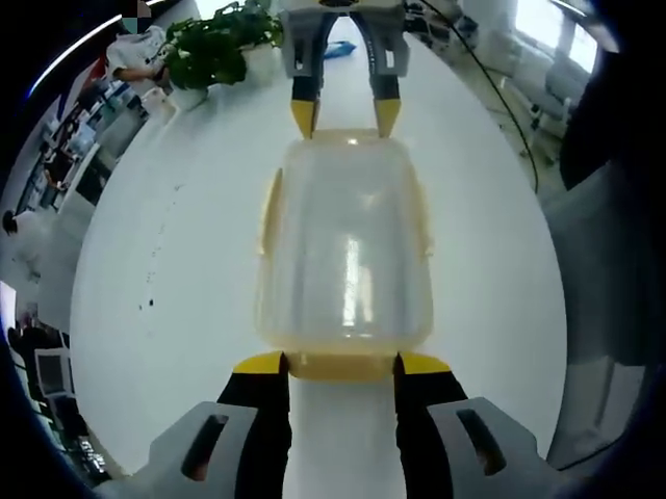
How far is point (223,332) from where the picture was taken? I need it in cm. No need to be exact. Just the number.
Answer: 21
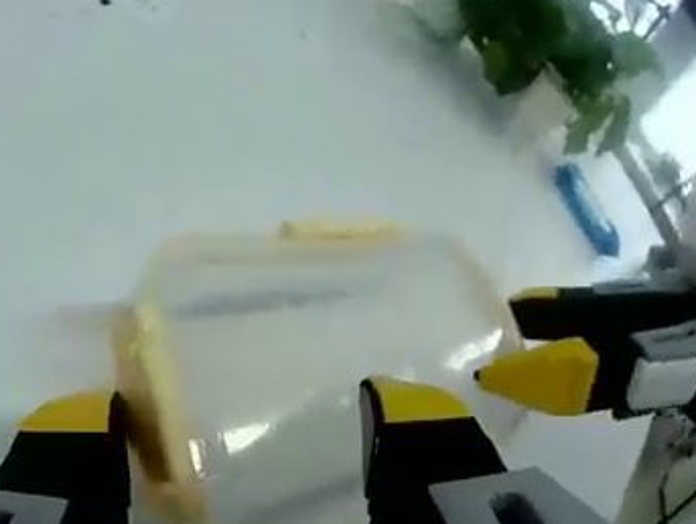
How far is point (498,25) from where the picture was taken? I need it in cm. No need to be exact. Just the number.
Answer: 53
